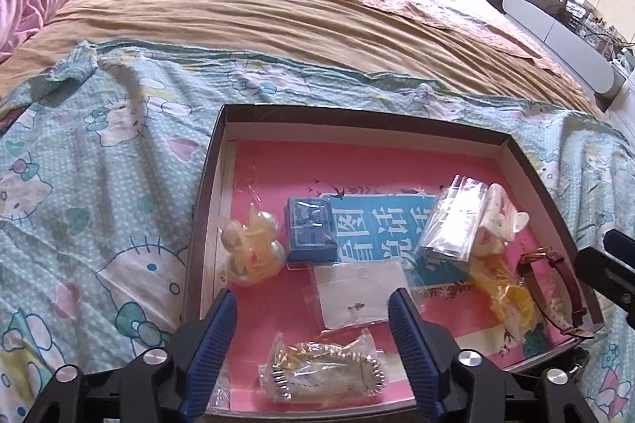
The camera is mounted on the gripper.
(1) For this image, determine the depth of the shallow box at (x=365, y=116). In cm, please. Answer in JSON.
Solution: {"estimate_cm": 27.1}
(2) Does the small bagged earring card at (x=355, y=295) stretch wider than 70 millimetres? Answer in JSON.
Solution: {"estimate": false}
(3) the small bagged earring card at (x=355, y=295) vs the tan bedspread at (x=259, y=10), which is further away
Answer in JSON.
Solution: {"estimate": "tan bedspread"}
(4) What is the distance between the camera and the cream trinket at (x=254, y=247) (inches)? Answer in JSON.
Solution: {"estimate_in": 7.0}
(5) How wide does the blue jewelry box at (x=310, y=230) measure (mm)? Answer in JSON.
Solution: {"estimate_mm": 28}
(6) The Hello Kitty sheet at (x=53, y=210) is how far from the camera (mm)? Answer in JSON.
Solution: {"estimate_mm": 204}
